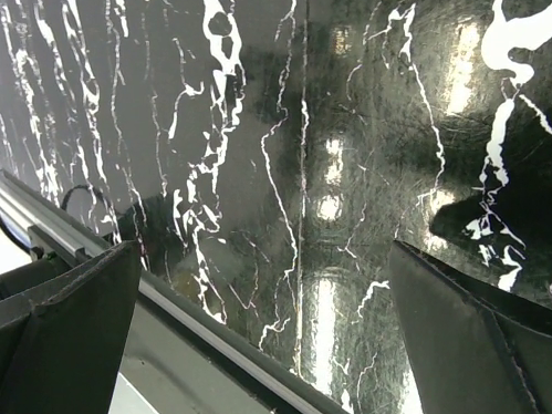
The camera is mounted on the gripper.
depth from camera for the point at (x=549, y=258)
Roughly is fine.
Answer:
roughly 132 mm
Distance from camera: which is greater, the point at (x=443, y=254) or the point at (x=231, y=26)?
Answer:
the point at (x=231, y=26)
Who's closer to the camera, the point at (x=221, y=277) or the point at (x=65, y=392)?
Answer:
the point at (x=65, y=392)
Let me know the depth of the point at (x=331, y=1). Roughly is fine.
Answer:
roughly 155 mm
